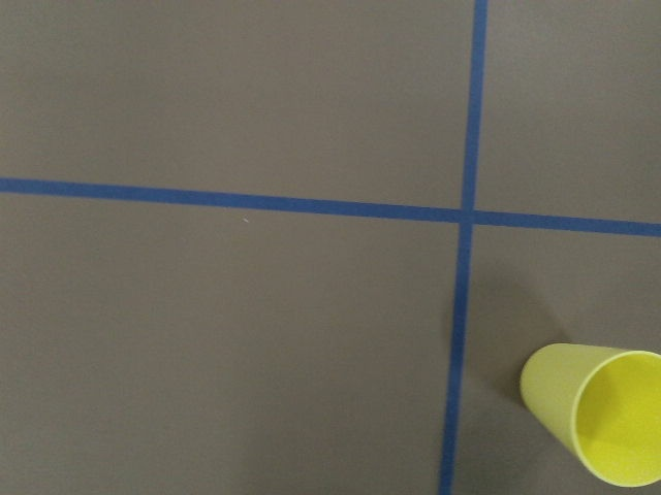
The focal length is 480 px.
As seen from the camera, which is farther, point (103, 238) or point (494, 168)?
point (494, 168)

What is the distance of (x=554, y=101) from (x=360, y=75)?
14.9 cm

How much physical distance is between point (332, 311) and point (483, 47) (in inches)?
9.00

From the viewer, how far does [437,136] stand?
1.171 feet

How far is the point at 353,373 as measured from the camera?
347 millimetres

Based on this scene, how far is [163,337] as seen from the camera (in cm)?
33.8

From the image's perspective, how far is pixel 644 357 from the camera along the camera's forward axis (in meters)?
0.294

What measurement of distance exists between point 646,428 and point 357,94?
299 mm

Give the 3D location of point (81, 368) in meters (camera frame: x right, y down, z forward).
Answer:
(-0.173, 0.083, 0.333)

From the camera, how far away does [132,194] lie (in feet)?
1.109

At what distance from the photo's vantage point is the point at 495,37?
0.362 metres

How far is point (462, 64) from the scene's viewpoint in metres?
0.360

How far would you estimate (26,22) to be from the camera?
1.106 feet

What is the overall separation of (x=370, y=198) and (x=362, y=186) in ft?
0.036

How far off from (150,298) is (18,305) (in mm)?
90

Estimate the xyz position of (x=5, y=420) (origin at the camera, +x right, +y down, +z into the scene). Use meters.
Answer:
(-0.224, 0.118, 0.328)

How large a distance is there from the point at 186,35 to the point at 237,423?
281 millimetres

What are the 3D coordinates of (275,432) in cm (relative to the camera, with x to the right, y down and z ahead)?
(-3.9, 13.1, 34.2)

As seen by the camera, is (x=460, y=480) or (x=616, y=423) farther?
(x=460, y=480)

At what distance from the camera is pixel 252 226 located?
1.131ft
